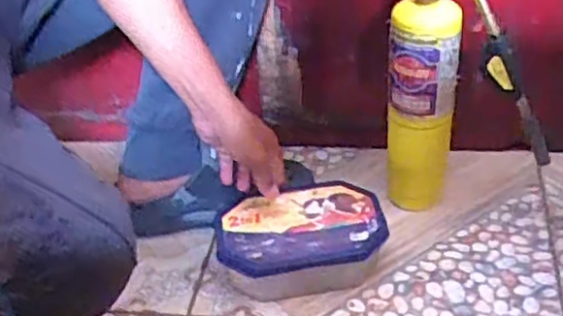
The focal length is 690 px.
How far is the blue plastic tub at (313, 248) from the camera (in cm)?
76.5
